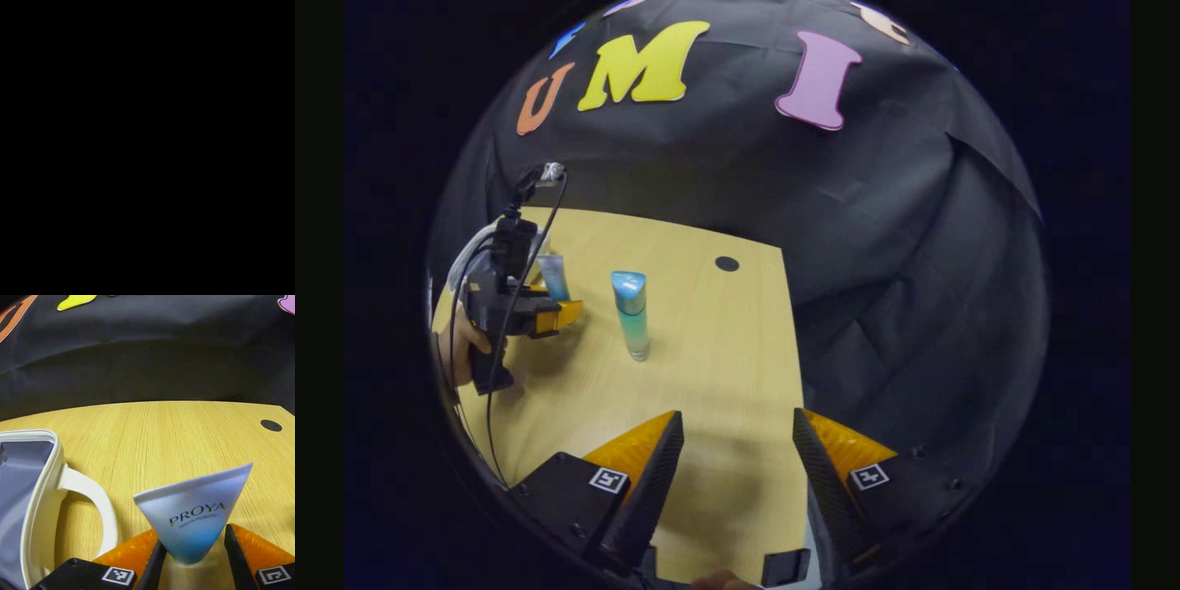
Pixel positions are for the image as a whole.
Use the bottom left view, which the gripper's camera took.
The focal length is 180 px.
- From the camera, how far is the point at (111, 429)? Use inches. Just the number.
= 13.0
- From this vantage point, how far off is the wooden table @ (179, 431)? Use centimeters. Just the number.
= 30.8
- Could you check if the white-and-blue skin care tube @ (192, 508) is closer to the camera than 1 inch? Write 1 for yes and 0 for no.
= 0
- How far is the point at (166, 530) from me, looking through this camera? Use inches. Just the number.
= 3.3
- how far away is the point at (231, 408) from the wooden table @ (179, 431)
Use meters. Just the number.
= 0.174
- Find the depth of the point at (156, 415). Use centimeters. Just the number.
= 36.2
